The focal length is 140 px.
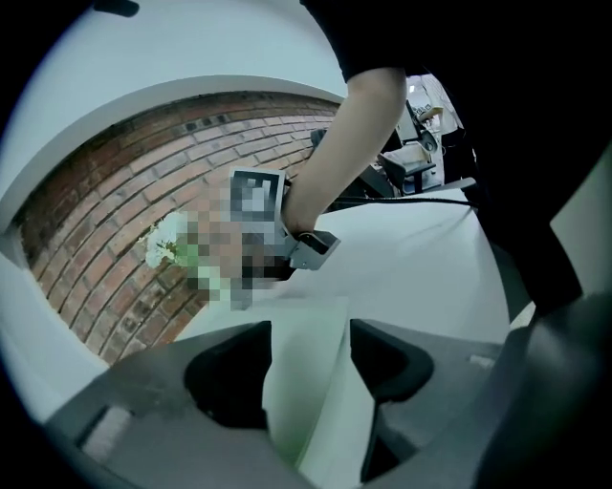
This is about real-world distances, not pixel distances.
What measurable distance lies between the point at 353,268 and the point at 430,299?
0.443ft

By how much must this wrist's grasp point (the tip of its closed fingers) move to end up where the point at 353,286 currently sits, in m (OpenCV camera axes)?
(0.065, 0.009, 0.114)

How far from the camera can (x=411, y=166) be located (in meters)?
1.20

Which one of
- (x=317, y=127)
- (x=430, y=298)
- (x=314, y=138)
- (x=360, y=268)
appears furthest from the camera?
(x=317, y=127)

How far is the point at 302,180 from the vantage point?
0.537 feet

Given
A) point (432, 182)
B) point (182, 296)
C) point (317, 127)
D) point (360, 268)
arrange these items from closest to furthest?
point (360, 268), point (182, 296), point (317, 127), point (432, 182)

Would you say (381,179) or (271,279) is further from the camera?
(381,179)

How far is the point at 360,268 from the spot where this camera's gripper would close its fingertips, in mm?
165

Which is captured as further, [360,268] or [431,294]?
[360,268]

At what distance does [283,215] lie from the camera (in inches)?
6.77

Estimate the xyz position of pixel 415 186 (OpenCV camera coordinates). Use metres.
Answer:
(0.857, -0.492, 0.952)

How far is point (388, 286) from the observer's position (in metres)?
0.20

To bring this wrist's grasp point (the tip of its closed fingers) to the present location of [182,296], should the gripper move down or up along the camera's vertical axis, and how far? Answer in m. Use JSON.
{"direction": "down", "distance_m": 0.092}

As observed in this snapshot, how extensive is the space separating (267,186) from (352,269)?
198mm

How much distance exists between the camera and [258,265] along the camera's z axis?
17.8 centimetres

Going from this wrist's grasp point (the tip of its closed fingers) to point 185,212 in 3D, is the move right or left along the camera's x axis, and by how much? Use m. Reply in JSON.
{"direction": "left", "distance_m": 0.384}

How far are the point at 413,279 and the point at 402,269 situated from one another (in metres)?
0.03

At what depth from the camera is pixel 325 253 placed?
18.9cm

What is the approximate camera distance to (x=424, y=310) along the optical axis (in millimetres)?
142

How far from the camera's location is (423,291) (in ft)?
0.54

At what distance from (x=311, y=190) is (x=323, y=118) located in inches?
46.94

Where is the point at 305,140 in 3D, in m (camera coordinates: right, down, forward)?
(-0.018, -0.637, 0.741)

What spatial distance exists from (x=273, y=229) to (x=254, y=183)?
0.05 m

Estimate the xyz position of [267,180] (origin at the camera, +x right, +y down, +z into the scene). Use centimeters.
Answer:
(-4.4, -7.1, 14.1)

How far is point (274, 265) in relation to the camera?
20.3cm

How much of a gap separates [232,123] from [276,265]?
0.65m

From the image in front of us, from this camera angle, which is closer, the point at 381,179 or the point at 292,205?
the point at 292,205
